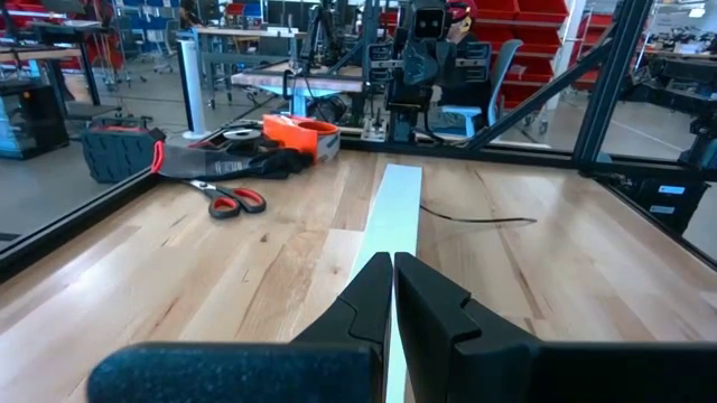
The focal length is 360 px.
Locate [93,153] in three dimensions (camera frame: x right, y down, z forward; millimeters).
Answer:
(-2102, -402, 2819)

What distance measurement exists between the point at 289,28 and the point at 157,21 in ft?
6.511

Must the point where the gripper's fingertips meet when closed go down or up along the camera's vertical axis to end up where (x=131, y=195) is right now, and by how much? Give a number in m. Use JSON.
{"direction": "up", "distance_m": 0.032}

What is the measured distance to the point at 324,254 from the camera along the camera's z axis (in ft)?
1.306

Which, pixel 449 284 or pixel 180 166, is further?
pixel 180 166

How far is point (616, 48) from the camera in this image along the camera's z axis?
58.7 cm

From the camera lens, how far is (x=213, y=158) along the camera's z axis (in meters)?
0.600

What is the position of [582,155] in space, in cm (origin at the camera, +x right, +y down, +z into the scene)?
(42.5, -9.6, 69.4)

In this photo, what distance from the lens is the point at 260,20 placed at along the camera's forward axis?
3.971 metres

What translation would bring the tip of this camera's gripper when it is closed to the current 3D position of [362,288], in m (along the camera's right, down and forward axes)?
(-0.010, -0.001, -0.031)

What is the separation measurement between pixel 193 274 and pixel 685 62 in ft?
2.935

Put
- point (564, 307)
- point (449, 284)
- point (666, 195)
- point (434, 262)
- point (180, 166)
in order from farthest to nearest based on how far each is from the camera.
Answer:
point (666, 195) > point (180, 166) > point (434, 262) > point (564, 307) > point (449, 284)

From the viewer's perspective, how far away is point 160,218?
0.453 meters

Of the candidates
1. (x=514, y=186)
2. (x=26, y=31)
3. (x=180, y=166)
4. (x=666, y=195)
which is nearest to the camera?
(x=180, y=166)

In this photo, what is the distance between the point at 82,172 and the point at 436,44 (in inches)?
134.20

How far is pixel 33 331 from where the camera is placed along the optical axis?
284mm

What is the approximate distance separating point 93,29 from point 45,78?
679 millimetres

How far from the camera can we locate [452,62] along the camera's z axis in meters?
0.535

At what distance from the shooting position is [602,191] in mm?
607

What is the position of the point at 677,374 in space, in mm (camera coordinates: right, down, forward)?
(30, 16, 35)

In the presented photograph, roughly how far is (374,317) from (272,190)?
0.496m

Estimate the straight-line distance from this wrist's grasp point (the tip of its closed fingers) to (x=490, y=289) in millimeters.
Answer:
283

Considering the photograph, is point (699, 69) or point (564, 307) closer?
point (564, 307)

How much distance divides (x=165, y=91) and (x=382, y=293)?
5.411 meters

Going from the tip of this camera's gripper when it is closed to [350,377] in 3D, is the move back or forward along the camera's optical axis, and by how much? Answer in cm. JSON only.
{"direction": "back", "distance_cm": 7.5}

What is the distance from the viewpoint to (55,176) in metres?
2.870

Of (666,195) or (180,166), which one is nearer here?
(180,166)
